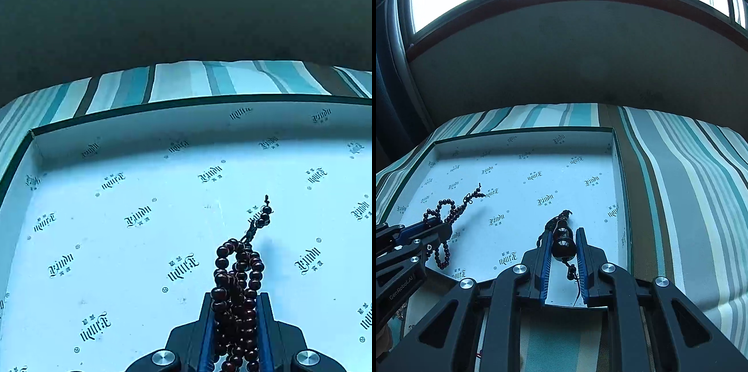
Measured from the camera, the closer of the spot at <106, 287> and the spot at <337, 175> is the spot at <106, 287>.
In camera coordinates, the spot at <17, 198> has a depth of 20cm.
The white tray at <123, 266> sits 16cm from the camera.
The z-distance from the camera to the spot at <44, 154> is 24cm.
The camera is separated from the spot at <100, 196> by 21cm.
